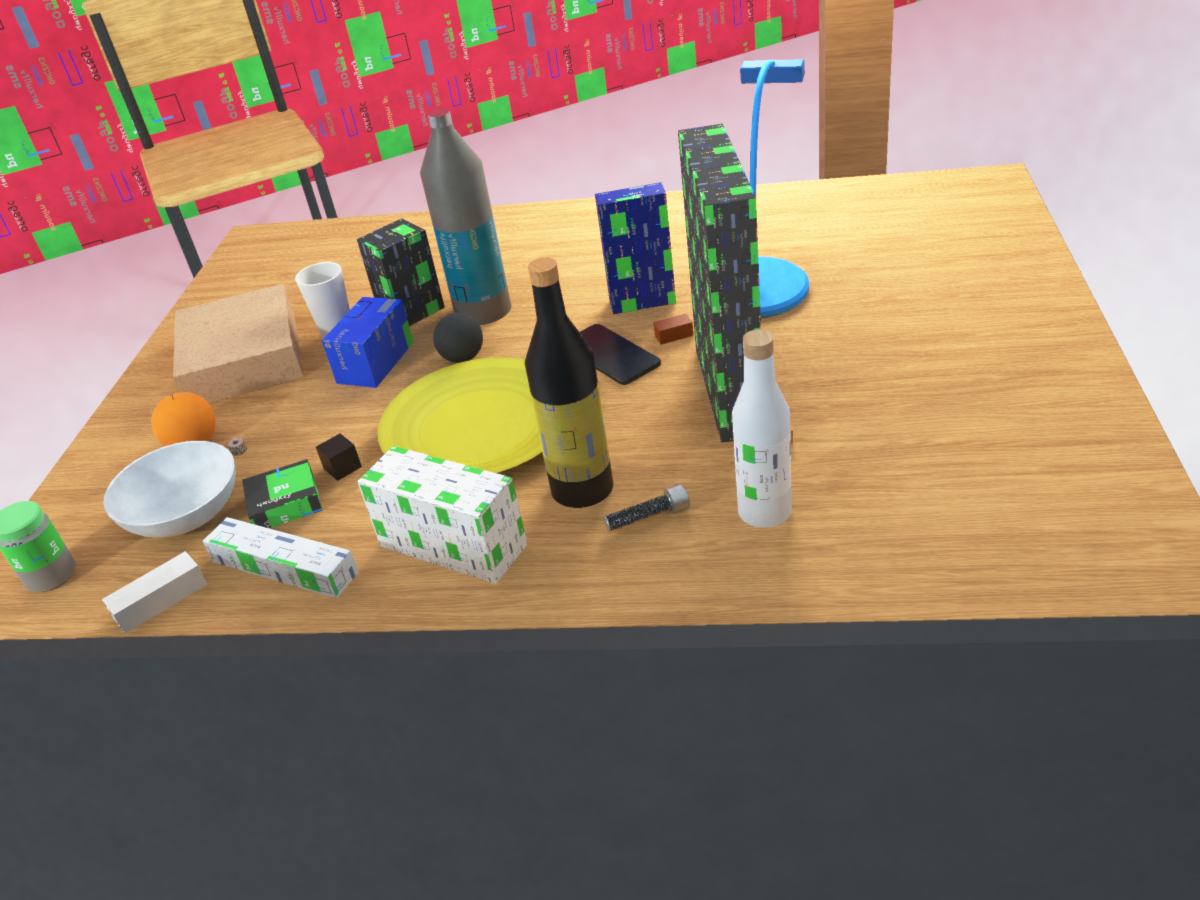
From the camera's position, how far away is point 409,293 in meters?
1.59

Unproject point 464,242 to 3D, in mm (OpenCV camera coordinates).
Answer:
(-192, -294, 1509)

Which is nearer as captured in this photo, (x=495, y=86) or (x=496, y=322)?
(x=496, y=322)

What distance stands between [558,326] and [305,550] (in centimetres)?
38.3

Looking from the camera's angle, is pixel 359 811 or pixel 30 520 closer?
pixel 359 811

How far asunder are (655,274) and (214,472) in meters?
0.66

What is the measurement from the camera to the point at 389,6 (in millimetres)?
3593

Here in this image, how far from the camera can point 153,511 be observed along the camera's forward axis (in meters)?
1.33

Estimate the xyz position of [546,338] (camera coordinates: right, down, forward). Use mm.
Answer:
(-56, -117, 1120)

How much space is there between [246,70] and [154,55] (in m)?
0.70

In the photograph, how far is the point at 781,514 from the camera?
117.4cm

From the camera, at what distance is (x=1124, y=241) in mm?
2800

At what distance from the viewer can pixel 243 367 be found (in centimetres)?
150.4

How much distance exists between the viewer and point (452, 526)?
1.14 metres

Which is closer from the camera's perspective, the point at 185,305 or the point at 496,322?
the point at 496,322

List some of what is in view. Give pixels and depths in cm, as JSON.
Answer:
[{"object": "bottle", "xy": [463, 223], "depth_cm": 149.2}, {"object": "cup", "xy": [324, 294], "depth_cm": 153.4}]

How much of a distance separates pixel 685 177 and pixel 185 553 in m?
0.73

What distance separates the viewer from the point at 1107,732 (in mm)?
735
